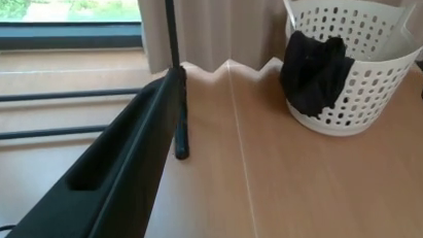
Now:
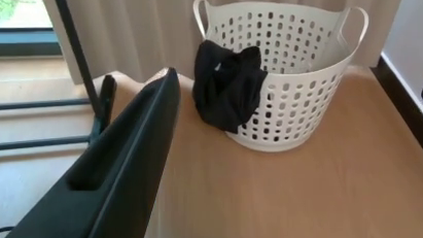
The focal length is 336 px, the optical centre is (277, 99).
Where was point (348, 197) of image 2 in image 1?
[415, 177]
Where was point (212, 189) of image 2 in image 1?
[291, 168]
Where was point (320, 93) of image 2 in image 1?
[394, 80]
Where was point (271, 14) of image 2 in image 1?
[336, 9]
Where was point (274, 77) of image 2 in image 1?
[359, 64]
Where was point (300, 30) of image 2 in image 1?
[361, 24]
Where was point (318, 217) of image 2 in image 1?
[391, 195]
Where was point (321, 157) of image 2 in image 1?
[384, 142]
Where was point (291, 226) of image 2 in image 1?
[368, 201]
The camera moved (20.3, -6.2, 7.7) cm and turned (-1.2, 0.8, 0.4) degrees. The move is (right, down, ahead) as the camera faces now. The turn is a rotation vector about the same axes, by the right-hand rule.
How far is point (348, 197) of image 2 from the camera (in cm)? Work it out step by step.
In image 1: (415, 177)
Lens distortion: small
Without the rotation = (415, 177) rotated by (1.2, -0.8, -0.4) degrees = (409, 168)
Shift in x = 409 - 348 = 61 px
Pixels from centre = 409 - 277 = 132 px
Depth = (focal length × move right - pixels from centre × move ahead) / shift = (336 × 20.3 - 132 × 7.7) / 61 = (6820.8 - 1016.4) / 61 = 5804.4 / 61 = 95.2 cm
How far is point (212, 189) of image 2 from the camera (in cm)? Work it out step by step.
In image 1: (291, 168)
Lens distortion: small
Without the rotation = (291, 168) rotated by (1.2, -0.8, -0.4) degrees = (287, 161)
Shift in x = 287 - 212 = 75 px
Pixels from centre = 287 - 277 = 10 px
Depth = (focal length × move right - pixels from centre × move ahead) / shift = (336 × 20.3 - 10 × 7.7) / 75 = (6820.8 - 77) / 75 = 6743.8 / 75 = 89.9 cm
